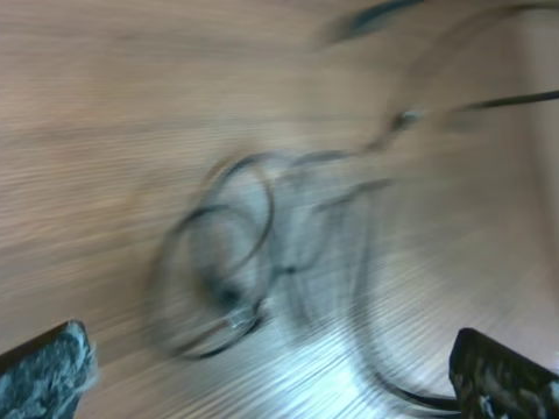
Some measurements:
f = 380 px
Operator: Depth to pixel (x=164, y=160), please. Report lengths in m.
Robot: It's roughly 0.252 m from the lens.
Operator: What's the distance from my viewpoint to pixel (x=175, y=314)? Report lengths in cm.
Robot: I'd say 24.6 cm.
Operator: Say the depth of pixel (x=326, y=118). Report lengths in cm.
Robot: It's 35.4 cm away.
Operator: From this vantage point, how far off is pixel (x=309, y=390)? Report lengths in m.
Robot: The camera is 0.311 m from pixel (x=309, y=390).
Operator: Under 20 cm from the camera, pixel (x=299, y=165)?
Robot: Nope
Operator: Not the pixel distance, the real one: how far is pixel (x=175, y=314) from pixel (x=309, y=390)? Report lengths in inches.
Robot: roughly 5.5 in
